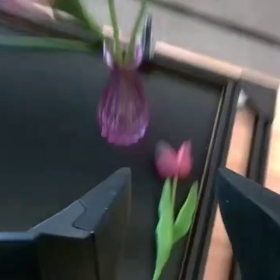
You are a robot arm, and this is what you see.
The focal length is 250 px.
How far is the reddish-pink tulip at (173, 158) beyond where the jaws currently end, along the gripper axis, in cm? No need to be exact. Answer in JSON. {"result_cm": 19}
